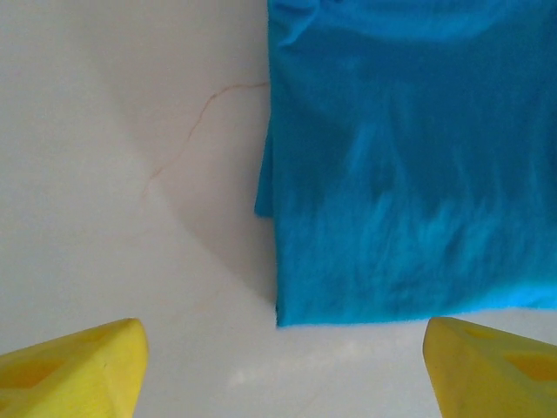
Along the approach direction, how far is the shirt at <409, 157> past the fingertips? about 8.6 cm
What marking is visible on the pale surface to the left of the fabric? A thin, irregular reddish-brown line resembling a crack or vein runs across the surface.
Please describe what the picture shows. A piece of blue fabric lies on a pale surface, with two yellow gripper fingers visible at the lower corners of the picture.
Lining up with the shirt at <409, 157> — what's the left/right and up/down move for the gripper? 5.9 cm to the right, then 2.4 cm up
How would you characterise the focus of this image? Soft and slightly blurry.
